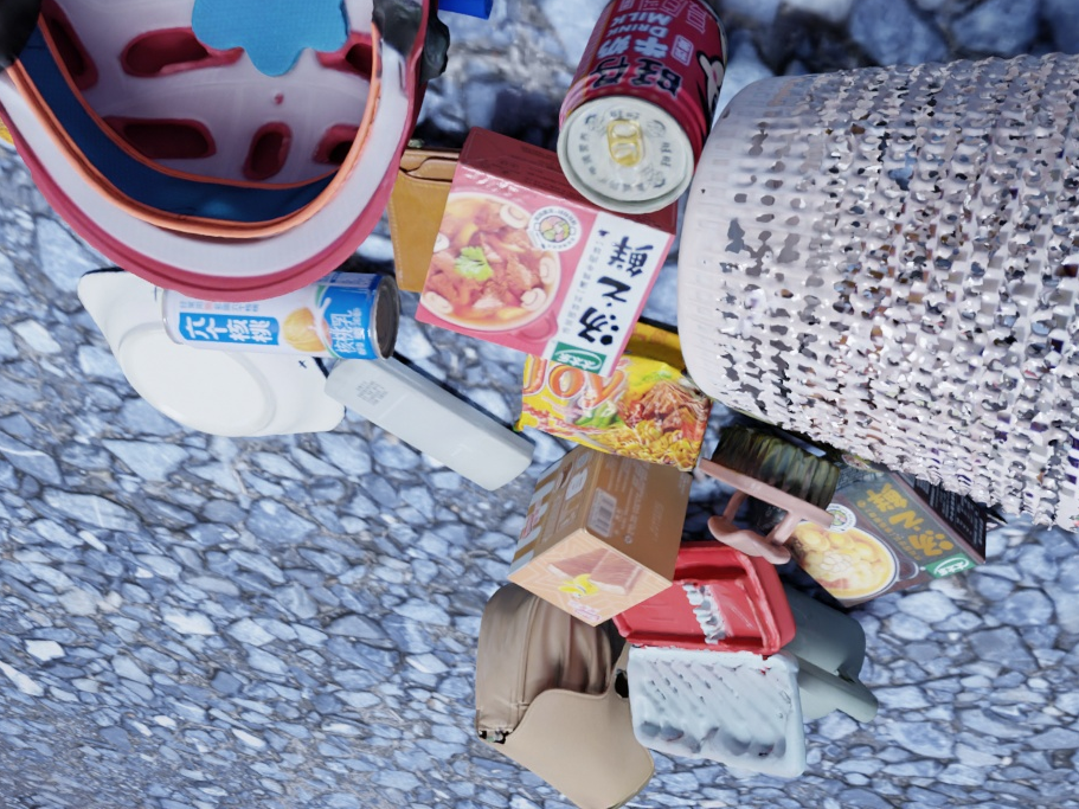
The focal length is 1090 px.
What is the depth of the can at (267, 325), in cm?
67.4
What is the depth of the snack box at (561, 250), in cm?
57.8
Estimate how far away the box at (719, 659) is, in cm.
76.9
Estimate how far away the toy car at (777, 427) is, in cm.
62.6
